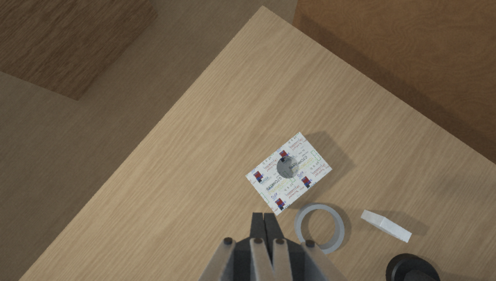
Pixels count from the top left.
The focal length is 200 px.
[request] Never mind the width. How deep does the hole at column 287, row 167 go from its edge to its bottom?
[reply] 3.7 centimetres
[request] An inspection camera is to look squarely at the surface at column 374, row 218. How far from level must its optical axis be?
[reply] 0 deg
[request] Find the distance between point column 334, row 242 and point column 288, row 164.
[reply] 17.6 centimetres
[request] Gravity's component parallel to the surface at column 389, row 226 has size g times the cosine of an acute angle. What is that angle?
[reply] 90 deg
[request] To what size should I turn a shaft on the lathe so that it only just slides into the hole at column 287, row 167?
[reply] 4.0 centimetres
